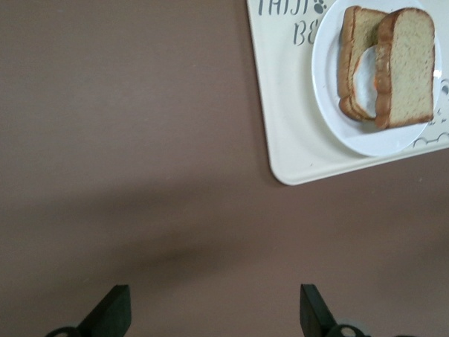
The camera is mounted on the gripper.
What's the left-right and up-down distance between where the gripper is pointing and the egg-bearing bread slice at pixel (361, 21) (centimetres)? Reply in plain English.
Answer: Roughly 16.9 centimeters to the right and 24.4 centimeters up.
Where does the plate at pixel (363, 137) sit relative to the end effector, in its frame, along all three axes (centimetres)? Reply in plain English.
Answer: Travel 19.8 centimeters to the right, 10.4 centimeters up and 26.5 centimeters forward.
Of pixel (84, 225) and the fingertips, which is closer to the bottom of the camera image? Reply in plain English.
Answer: The fingertips are nearer the bottom of the camera image than pixel (84, 225).
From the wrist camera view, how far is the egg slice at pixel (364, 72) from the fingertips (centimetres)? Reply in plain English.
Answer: My estimate: 34.4 centimeters.
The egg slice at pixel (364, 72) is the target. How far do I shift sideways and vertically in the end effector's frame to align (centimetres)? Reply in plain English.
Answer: To center the egg slice at pixel (364, 72) on the tool axis, the gripper moves 18.0 centimeters to the right and 18.6 centimeters up.
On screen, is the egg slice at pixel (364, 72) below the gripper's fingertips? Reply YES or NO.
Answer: NO.
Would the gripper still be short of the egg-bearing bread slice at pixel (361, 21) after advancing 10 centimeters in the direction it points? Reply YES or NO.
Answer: YES
